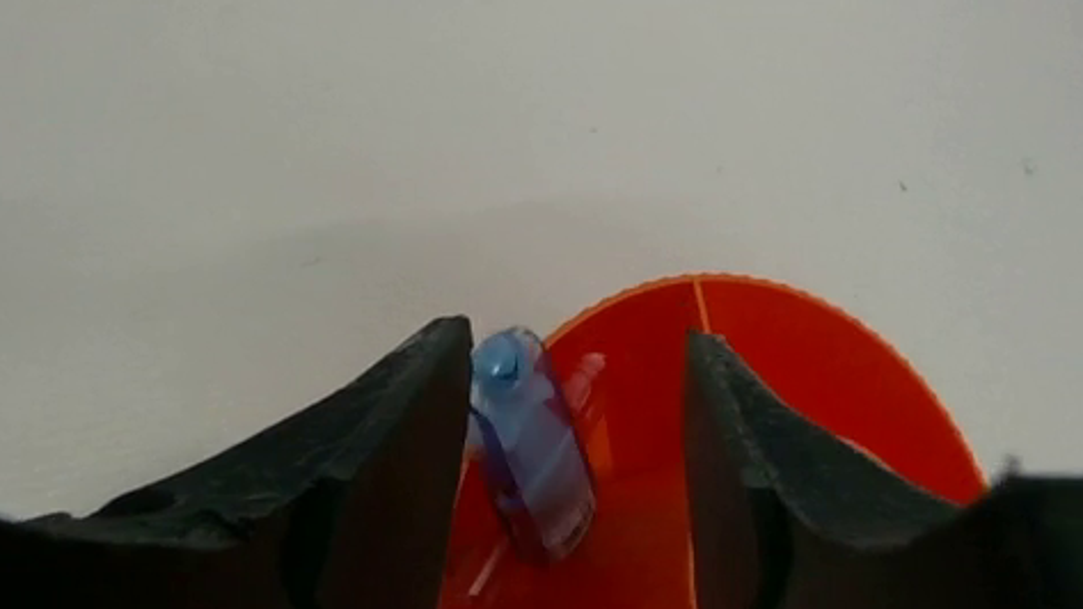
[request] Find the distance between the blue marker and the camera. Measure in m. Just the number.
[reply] 0.178
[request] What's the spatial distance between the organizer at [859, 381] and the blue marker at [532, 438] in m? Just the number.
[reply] 0.108
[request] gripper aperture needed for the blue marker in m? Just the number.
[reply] 0.020
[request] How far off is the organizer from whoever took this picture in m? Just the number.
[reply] 0.245
